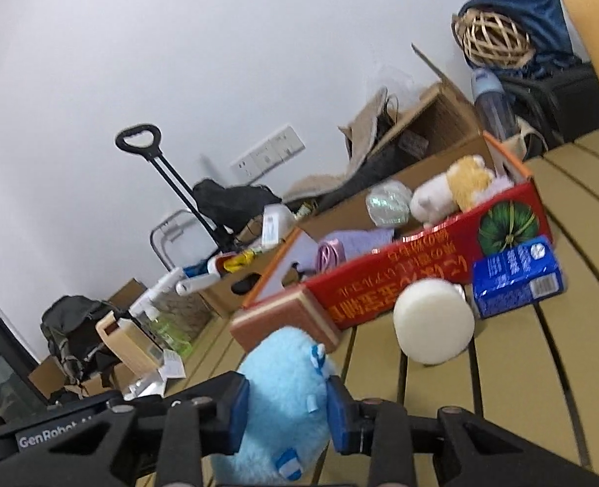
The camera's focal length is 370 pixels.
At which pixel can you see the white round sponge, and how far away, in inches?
(432,320), 9.7 inches
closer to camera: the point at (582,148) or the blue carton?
The blue carton is nearer the lens.
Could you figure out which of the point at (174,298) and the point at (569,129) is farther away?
Looks like the point at (174,298).
